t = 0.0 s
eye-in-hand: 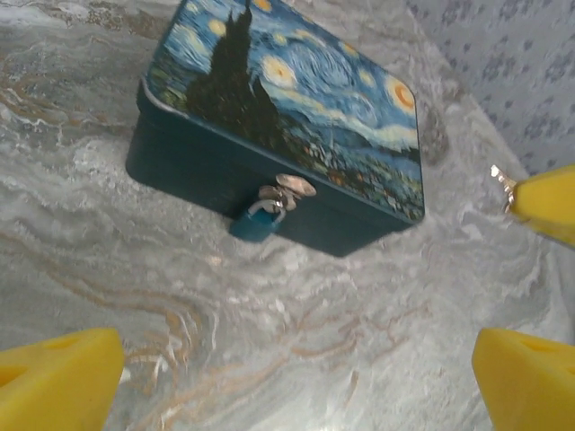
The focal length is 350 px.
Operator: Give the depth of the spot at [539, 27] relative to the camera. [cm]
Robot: approximately 50.7 centimeters
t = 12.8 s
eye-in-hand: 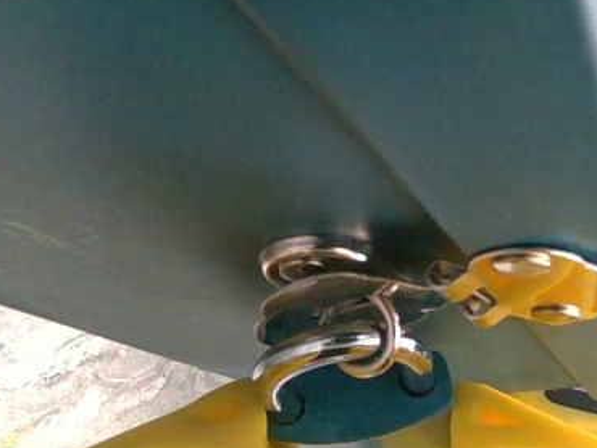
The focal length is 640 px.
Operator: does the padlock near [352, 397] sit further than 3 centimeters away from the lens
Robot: yes
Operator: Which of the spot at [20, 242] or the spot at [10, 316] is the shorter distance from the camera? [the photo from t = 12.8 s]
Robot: the spot at [20, 242]
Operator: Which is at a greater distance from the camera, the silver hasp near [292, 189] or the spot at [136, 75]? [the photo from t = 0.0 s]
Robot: the spot at [136, 75]
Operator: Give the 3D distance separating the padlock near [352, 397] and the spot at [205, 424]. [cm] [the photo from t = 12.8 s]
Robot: approximately 1.8 centimeters
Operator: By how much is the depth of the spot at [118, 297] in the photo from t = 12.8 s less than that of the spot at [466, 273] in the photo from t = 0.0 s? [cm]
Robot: 25.0 centimeters
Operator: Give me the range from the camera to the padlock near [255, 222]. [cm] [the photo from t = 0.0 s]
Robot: approximately 21.3 centimeters
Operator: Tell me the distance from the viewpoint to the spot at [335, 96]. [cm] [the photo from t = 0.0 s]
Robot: approximately 21.9 centimeters
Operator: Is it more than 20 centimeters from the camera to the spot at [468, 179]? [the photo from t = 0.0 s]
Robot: yes
